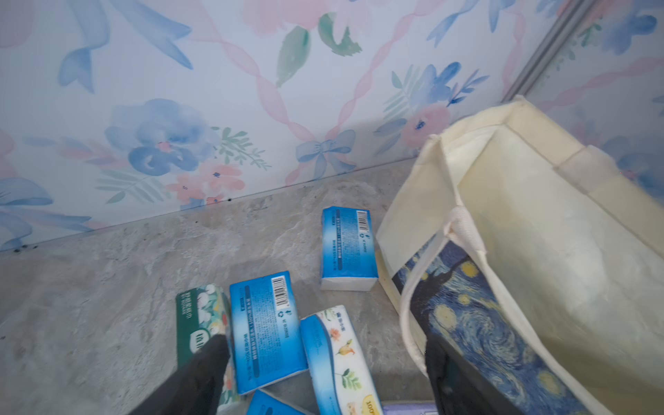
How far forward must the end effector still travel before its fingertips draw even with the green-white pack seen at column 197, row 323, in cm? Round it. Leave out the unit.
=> 14
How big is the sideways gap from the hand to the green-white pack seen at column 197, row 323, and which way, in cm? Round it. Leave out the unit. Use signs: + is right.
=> -16
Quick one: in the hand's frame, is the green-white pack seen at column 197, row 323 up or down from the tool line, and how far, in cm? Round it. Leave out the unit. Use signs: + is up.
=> -16
